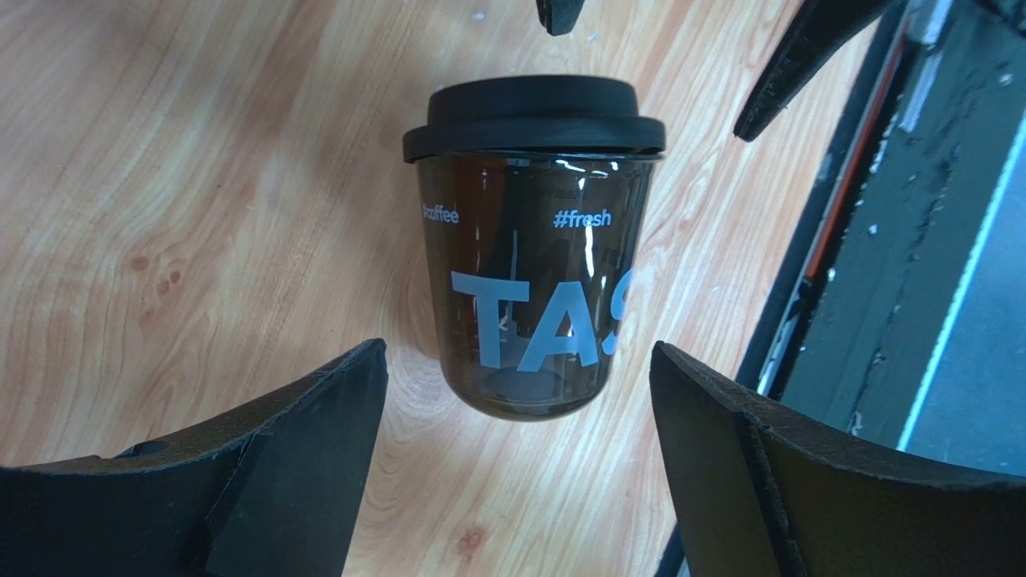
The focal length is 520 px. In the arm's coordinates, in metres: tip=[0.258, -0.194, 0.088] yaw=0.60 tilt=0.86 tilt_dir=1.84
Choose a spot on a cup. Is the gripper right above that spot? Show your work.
Cup: at (535, 149)
Spot straight below the gripper: (498, 348)
Error right in the picture ≈ 0.003 m
Error up in the picture ≈ 0.059 m
Picture right, in the arm's axes = (cos(yaw), sin(yaw)) = (cos(0.60), sin(0.60)) = (0.825, 0.565)
Picture up, in the arm's axes = (-sin(yaw), cos(yaw)) = (-0.565, 0.825)
Move = error right × picture right + error up × picture up = 0.003 × (0.825, 0.565) + 0.059 × (-0.565, 0.825) = (-0.031, 0.050) m
Target = tip + move = (0.258, -0.194) + (-0.031, 0.050) = (0.227, -0.144) m
Distance to move = √((-0.031)² + 0.050²) = 0.059 m
Lined up (within 0.02 m)? 0.059 ≥ 0.02, so no
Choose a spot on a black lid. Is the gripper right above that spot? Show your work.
Black lid: at (518, 113)
Spot straight below the gripper: (498, 348)
Error right in the picture ≈ 0.000 m
Error up in the picture ≈ 0.069 m
Picture right, in the arm's axes = (cos(yaw), sin(yaw)) = (cos(0.60), sin(0.60)) = (0.825, 0.565)
Picture up, in the arm's axes = (-sin(yaw), cos(yaw)) = (-0.565, 0.825)
Move = error right × picture right + error up × picture up = 0.000 × (0.825, 0.565) + 0.069 × (-0.565, 0.825) = (-0.039, 0.057) m
Target = tip + move = (0.258, -0.194) + (-0.039, 0.057) = (0.219, -0.137) m
Distance to move = √((-0.039)² + 0.057²) = 0.069 m
Lined up (within 0.02 m)? 0.069 ≥ 0.02, so no
